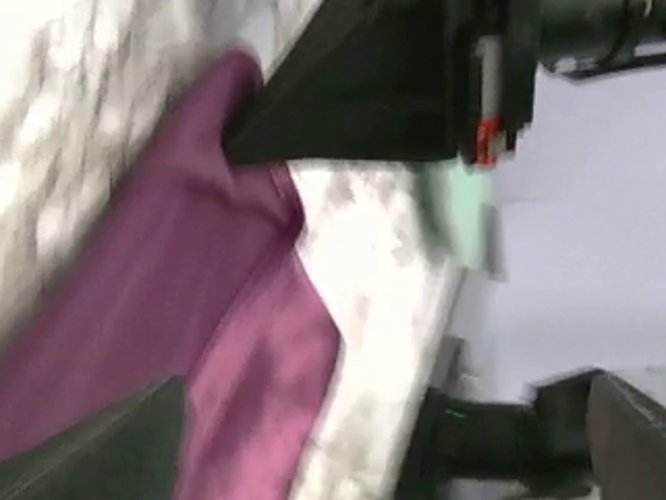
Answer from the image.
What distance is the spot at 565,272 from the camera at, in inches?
34.6 in from the camera.

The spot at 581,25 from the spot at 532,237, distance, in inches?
It's about 25.1 in.

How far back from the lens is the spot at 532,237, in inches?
Roughly 34.1 in.

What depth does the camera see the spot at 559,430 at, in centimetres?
It's 56.7 cm away.

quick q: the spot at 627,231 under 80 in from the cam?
yes

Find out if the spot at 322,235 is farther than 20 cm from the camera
yes

